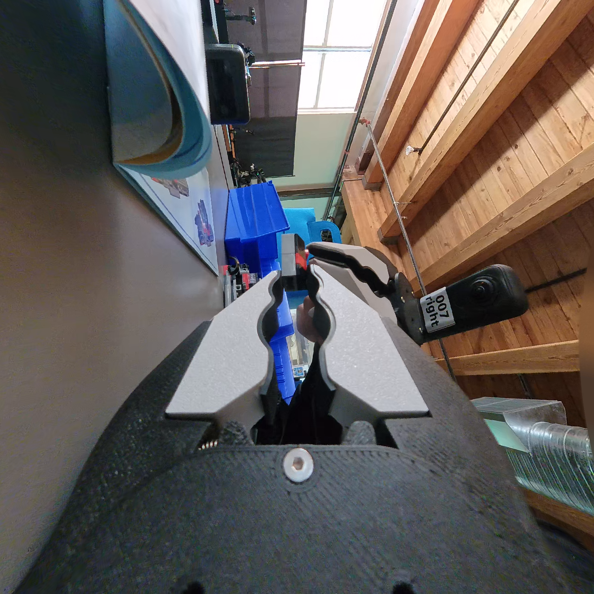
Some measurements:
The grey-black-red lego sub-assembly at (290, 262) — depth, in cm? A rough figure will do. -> 14 cm
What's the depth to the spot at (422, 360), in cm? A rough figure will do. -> 8 cm
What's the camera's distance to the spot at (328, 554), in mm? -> 40 mm
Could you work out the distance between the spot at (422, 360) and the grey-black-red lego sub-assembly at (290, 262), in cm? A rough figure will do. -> 9 cm
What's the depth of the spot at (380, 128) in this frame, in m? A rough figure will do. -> 4.29 m
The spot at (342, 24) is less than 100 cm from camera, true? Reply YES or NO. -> NO
